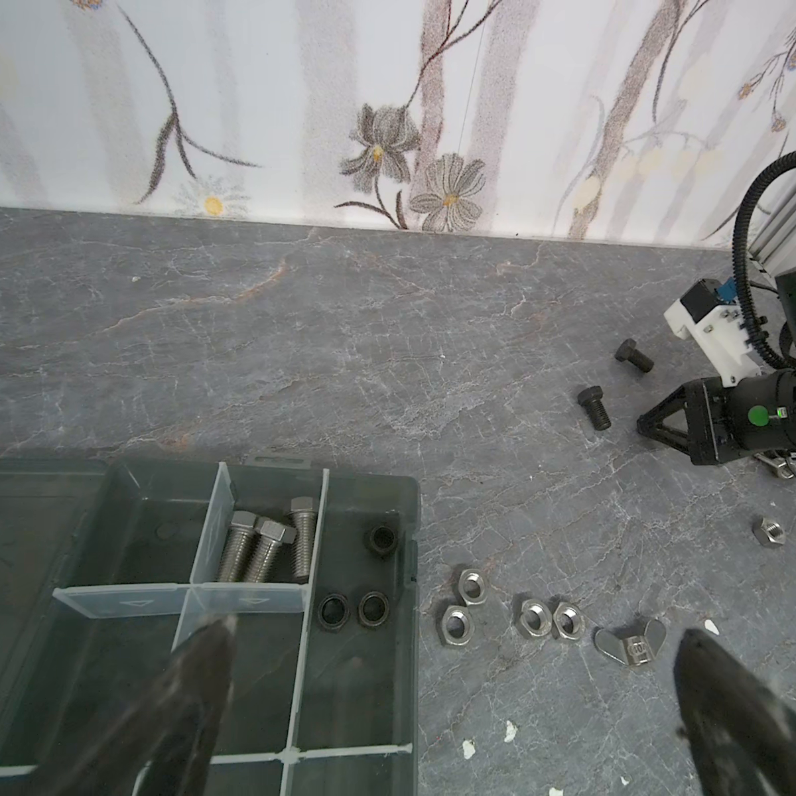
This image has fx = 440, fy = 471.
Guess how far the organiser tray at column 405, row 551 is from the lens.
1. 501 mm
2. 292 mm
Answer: 2
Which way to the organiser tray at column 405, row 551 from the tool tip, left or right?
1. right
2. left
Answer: 2
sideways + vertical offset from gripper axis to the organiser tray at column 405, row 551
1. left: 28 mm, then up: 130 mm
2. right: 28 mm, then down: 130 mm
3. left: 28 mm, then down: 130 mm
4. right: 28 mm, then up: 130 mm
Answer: 3
